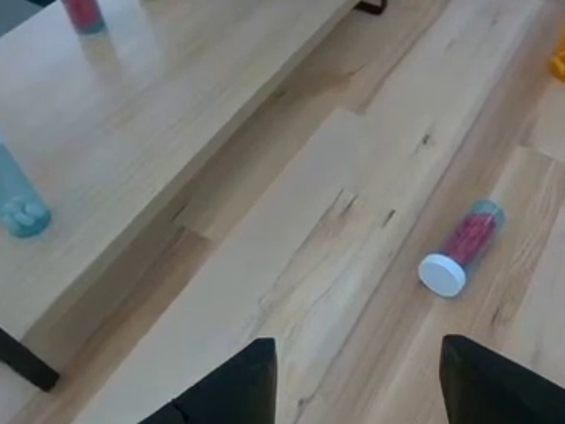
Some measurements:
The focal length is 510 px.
### To hold on to the pink-red vial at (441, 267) with a single half-width crop, which side should I cut away, left or right?
left

### To reach the pink-red vial from the image centre, should the gripper move away from or towards the image's left edge?
away from

